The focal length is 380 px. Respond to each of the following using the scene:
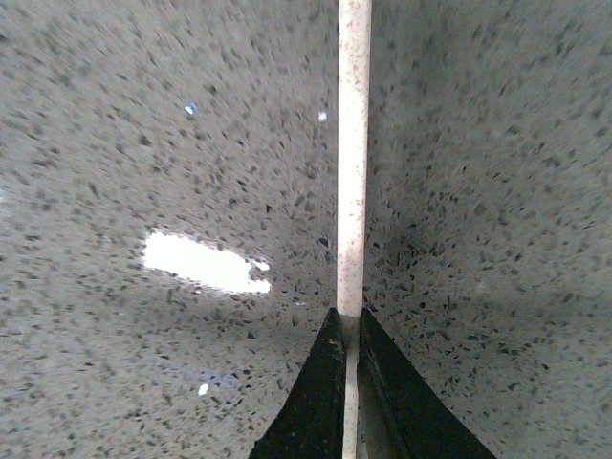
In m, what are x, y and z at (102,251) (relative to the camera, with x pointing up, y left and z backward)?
(-0.005, 0.062, -0.114)

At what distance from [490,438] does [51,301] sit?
0.144 metres

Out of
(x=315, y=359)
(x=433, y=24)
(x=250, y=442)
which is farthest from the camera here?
(x=250, y=442)

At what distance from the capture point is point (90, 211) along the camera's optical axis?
11.3cm

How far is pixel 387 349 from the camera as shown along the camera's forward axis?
0.081 m

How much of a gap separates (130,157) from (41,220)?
3.5cm

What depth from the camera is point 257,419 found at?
121 mm

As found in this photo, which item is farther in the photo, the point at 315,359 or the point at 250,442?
the point at 250,442

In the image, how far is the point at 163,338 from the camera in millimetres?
118

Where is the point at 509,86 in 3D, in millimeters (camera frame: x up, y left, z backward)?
(40, -54, -101)

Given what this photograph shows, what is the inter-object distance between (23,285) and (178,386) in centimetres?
5.8

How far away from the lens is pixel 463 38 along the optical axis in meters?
0.100

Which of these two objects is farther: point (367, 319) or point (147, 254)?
point (147, 254)

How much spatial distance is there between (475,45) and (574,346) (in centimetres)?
9.1

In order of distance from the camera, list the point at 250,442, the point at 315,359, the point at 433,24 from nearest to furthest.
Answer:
the point at 315,359
the point at 433,24
the point at 250,442

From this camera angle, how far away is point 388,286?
0.112m

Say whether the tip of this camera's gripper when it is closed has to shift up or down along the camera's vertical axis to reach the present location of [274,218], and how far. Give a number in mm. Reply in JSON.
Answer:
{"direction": "up", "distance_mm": 27}

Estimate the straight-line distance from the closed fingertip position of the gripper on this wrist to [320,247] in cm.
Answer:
2.2

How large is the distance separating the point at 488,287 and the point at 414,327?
0.024 m

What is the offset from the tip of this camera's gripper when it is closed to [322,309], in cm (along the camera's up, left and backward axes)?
(0.0, 0.3, -1.3)

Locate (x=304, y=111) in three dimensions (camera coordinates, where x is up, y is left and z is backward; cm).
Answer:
(3.4, 0.1, -10.5)

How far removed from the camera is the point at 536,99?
10.1cm

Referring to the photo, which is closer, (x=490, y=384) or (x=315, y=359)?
(x=315, y=359)

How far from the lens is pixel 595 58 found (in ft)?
0.324

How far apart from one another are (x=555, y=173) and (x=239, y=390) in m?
0.112

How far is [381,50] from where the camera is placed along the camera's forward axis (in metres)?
0.101

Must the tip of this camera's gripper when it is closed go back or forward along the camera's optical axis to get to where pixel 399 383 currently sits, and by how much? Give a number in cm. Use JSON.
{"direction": "back", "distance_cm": 2.9}
